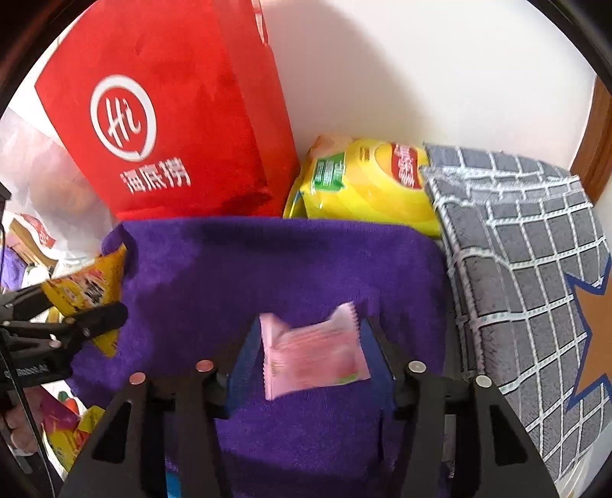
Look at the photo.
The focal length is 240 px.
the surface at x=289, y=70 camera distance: 0.185 m
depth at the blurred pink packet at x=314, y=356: 0.144 m
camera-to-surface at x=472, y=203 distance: 0.145 m
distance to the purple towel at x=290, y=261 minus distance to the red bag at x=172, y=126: 0.069 m
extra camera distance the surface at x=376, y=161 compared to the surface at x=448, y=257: 0.035 m
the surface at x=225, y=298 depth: 0.189 m
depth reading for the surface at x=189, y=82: 0.097 m
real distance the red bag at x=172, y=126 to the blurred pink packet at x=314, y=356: 0.186 m
